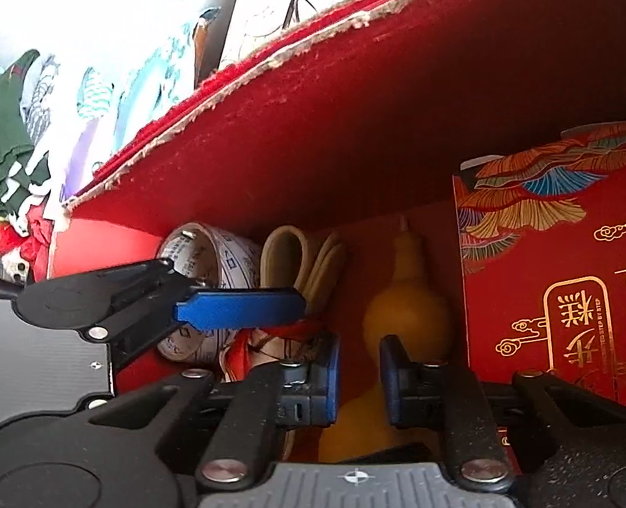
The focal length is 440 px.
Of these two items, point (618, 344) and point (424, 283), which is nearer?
point (618, 344)

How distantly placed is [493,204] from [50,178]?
24.78 inches

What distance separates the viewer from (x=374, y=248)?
9.18 inches

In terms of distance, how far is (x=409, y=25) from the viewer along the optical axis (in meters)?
0.10

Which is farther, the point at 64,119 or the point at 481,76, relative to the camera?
the point at 64,119

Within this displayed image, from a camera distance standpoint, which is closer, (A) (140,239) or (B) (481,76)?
(B) (481,76)

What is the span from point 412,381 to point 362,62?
8.5cm

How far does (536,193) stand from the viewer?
0.14 meters

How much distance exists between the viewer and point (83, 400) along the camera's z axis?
127mm

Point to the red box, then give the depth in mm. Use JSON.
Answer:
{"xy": [476, 87], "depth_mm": 119}

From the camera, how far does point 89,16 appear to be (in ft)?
1.97

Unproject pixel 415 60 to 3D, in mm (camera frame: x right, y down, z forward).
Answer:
(27, -53, 110)

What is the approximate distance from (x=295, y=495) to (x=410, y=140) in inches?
5.14

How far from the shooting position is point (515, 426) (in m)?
0.08

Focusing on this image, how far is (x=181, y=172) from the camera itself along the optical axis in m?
0.19

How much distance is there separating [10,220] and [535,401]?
81.5cm

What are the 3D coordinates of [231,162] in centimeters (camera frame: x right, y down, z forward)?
(-3.4, -3.7, 17.6)

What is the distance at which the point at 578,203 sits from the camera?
0.418 feet
